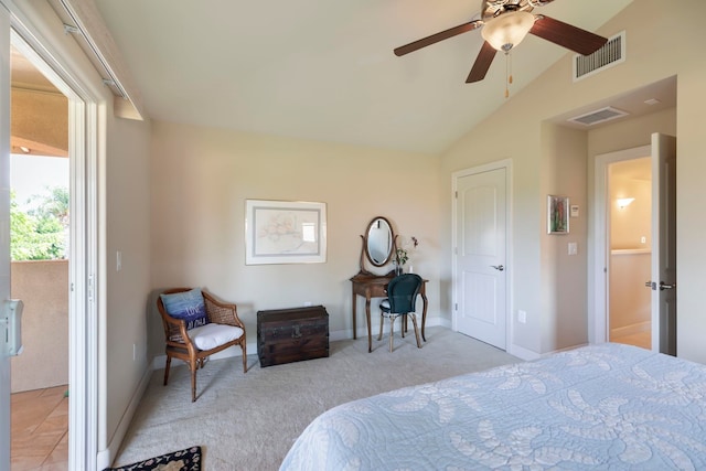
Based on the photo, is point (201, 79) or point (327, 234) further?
point (327, 234)

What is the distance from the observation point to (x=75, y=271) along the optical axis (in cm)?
167

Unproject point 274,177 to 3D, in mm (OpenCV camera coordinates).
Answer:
(-867, -643, 3443)

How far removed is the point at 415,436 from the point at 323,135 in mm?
3183

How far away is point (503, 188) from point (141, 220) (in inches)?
138

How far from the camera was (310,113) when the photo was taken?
3.13 meters

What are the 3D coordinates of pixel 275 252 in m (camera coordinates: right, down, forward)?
(-0.85, 0.18, 3.44)

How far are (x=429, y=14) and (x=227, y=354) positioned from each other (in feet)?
11.5

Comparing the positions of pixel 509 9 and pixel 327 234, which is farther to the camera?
pixel 327 234

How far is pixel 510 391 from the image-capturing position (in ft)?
3.85

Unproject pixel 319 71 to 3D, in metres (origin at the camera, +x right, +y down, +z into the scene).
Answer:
(-0.28, -1.36, 2.59)

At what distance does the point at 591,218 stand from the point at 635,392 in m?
2.69

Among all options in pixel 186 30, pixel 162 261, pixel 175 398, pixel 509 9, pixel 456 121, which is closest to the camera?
pixel 509 9

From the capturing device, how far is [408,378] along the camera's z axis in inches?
109

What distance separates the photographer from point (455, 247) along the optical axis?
4.08 metres

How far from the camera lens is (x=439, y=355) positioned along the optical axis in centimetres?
328

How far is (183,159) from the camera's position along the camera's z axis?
3.09 m

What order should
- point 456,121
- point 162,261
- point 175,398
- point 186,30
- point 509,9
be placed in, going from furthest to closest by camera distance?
point 456,121
point 162,261
point 175,398
point 186,30
point 509,9

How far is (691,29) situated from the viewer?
82.6 inches

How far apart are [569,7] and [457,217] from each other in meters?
2.26

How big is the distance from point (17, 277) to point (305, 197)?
245 cm

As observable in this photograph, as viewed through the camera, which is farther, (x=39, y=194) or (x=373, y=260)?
(x=373, y=260)

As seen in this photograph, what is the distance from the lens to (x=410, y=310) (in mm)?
3430
